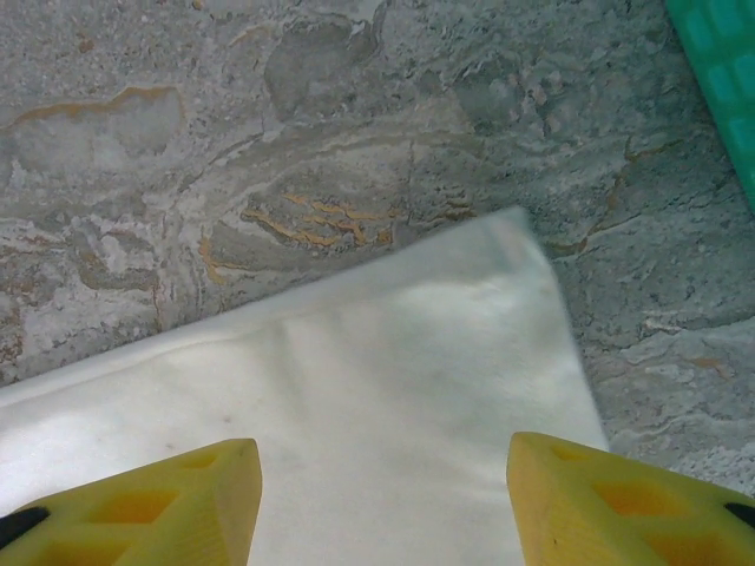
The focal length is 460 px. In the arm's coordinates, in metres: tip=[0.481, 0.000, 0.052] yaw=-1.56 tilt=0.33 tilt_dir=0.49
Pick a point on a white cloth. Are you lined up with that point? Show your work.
White cloth: pixel (381, 382)
Spot straight below the gripper: (402, 392)
Gap right in the picture ~ -0.006 m
Gap up in the picture ~ 0.003 m
Picture right, in the arm's axes = (cos(yaw), sin(yaw)) = (cos(-1.56), sin(-1.56)) = (0.011, -1.000)
Picture up, in the arm's axes = (-sin(yaw), cos(yaw)) = (1.000, 0.011)
Move = gap right * picture right + gap up * picture up = -0.006 * (0.011, -1.000) + 0.003 * (1.000, 0.011) = (0.003, 0.006) m
Target = tip + move = (0.481, 0.000) + (0.003, 0.006) = (0.484, 0.006) m
Distance to move = sqrt(0.003**2 + 0.006**2) = 0.007 m
Lined up (within 0.02 m)? 0.007 < 0.02, so yes
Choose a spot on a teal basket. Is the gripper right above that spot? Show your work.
Teal basket: pixel (714, 28)
Spot straight below the gripper: (402, 392)
Gap right in the picture ~ 0.064 m
Gap up in the picture ~ 0.084 m
Picture right, in the arm's axes = (cos(yaw), sin(yaw)) = (cos(-1.56), sin(-1.56)) = (0.011, -1.000)
Picture up, in the arm's axes = (-sin(yaw), cos(yaw)) = (1.000, 0.011)
Move = gap right * picture right + gap up * picture up = 0.064 * (0.011, -1.000) + 0.084 * (1.000, 0.011) = (0.085, -0.063) m
Target = tip + move = (0.481, 0.000) + (0.085, -0.063) = (0.566, -0.063) m
Distance to move = sqrt(0.085**2 + (-0.063)**2) = 0.106 m
Lined up (within 0.02 m)? 0.106 >= 0.02, so no
